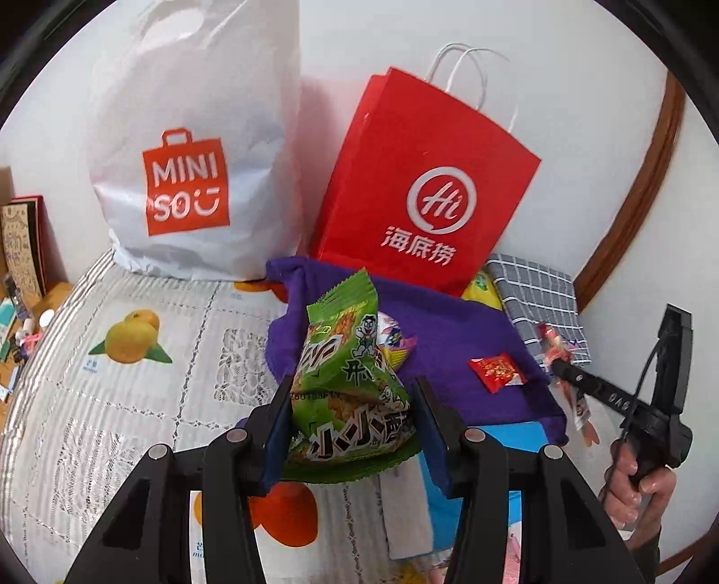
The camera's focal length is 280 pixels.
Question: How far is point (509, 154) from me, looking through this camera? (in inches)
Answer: 9.7 in

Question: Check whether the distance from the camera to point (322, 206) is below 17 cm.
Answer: nope

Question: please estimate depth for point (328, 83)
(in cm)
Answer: 25.6 cm

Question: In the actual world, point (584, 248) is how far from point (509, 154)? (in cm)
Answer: 47.7 cm

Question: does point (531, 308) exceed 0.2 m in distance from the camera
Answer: yep

